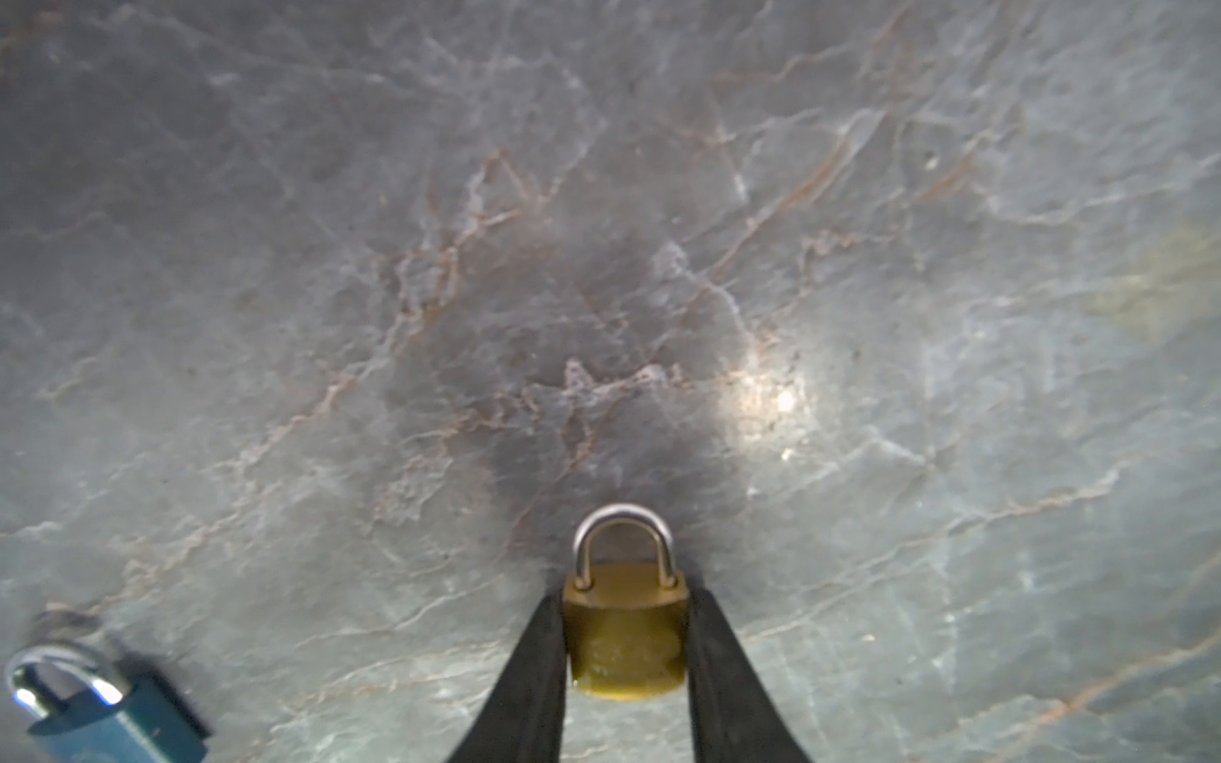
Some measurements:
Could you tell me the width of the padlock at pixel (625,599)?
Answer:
Roughly 0.025 meters
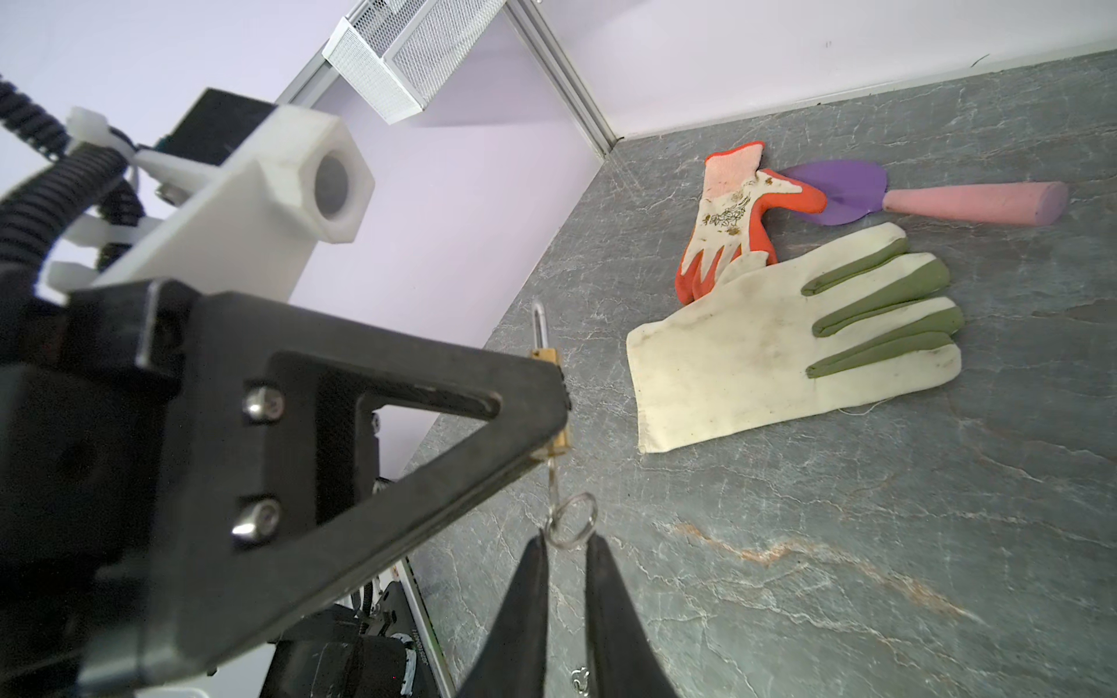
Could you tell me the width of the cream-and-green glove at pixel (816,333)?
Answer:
Roughly 0.128 meters
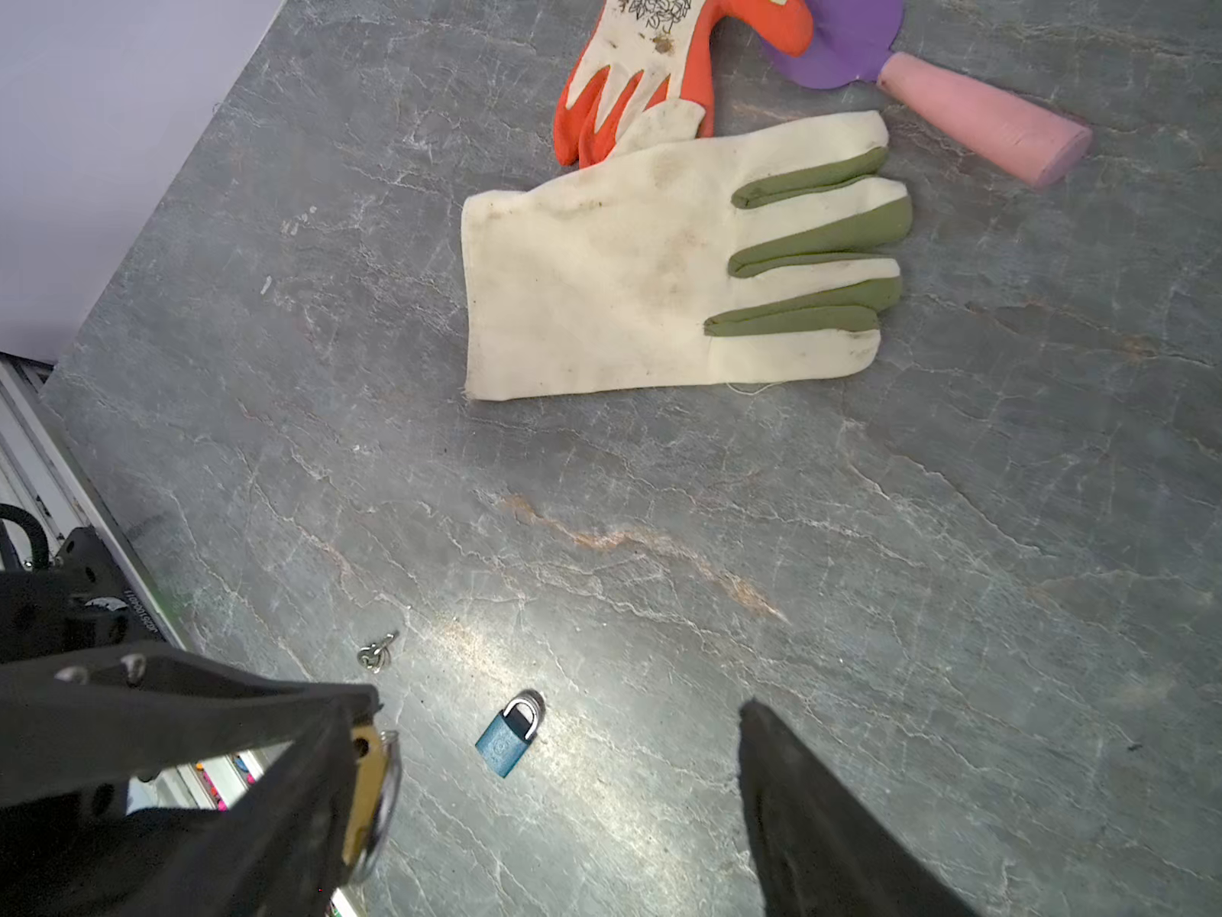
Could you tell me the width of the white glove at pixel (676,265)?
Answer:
Roughly 0.157 meters
